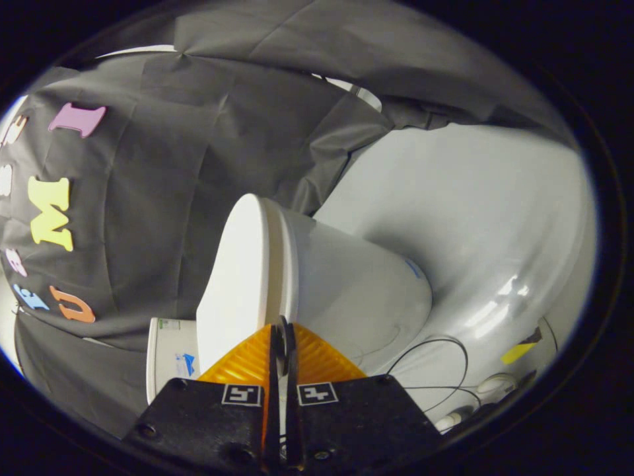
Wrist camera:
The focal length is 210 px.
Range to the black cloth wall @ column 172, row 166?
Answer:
664 mm.
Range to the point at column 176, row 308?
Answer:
976 mm.
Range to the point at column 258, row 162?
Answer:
833 mm.
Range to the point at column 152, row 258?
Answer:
784 mm.
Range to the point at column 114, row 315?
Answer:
722 mm.
